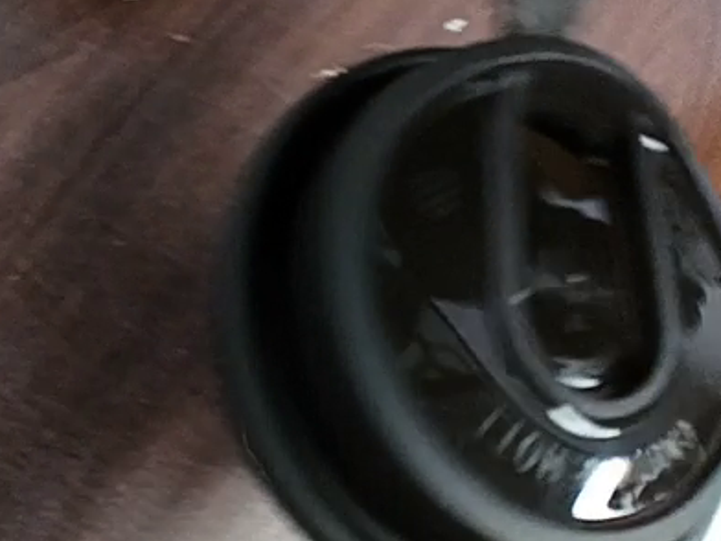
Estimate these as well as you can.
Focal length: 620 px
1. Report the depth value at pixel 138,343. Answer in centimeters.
about 17.3 cm
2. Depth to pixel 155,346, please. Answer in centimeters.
about 17.4 cm
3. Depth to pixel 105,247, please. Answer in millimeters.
about 175 mm
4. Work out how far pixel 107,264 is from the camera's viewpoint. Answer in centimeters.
about 17.4 cm
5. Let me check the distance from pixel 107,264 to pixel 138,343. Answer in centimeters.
about 2.6 cm
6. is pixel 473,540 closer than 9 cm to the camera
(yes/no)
yes
